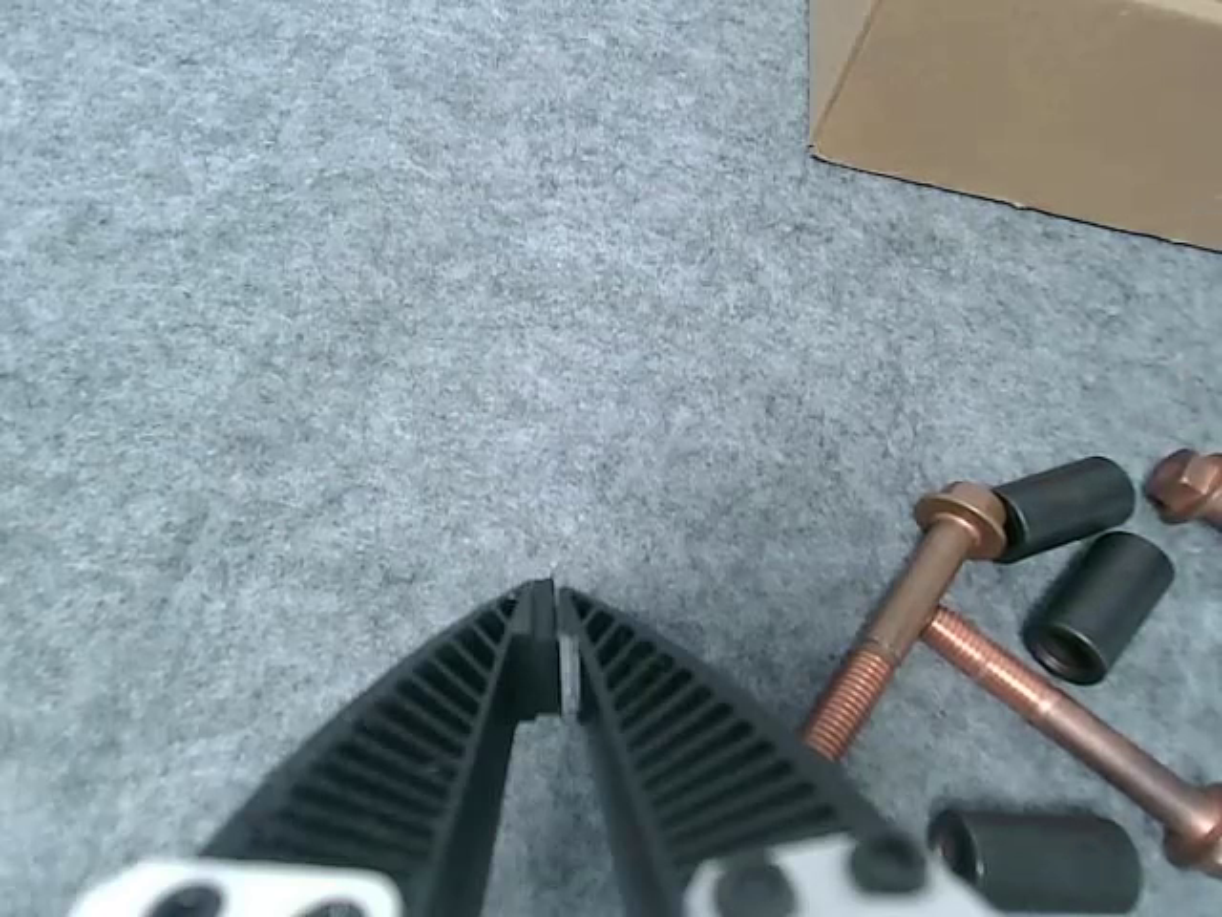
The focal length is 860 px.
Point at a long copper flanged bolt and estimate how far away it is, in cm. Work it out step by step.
Location: (961, 520)
Endpoints: (806, 724), (990, 489)
Size in pixels = sqrt((990 - 806)**2 + (724 - 489)**2) = 298 px
True size ~ 6.8 cm
Distance = focal length * true size / size in pixels = 860 * 6.8 / 298 = 19.6 cm
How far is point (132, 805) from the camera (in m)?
0.153
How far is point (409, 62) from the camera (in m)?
0.249
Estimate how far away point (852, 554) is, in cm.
20.0
